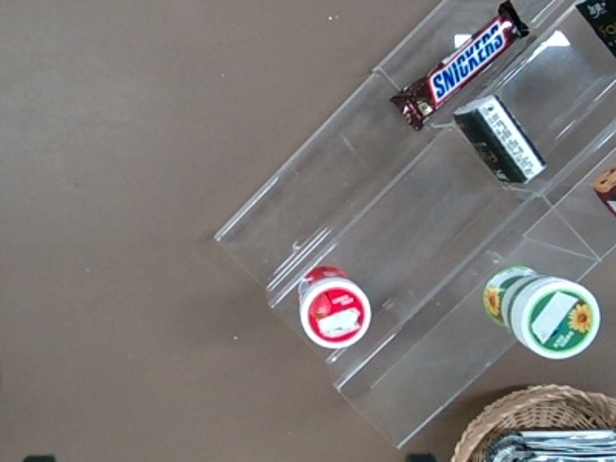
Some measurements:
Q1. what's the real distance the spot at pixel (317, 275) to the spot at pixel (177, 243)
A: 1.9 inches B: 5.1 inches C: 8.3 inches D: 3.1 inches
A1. C

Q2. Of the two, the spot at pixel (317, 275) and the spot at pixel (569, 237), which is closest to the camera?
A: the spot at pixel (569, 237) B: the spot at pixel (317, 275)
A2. B

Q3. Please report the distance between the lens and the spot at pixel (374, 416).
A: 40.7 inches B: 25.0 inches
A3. B

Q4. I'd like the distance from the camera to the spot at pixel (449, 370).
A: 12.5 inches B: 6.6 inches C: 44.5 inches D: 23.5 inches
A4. D

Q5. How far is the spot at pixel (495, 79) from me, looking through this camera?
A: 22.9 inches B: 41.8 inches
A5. A

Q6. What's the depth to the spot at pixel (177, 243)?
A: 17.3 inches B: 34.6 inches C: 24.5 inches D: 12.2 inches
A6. C

